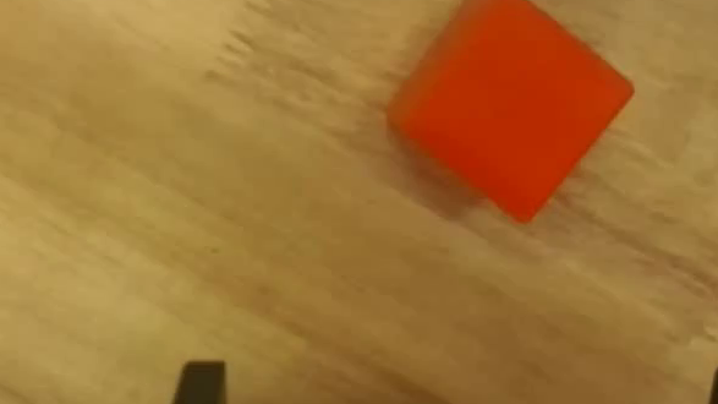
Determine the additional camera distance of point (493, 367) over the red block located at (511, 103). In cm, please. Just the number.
4.8
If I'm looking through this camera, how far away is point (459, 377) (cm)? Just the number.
21.7
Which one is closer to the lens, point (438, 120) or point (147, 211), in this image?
point (438, 120)
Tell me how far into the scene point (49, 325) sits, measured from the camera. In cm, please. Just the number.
20.6
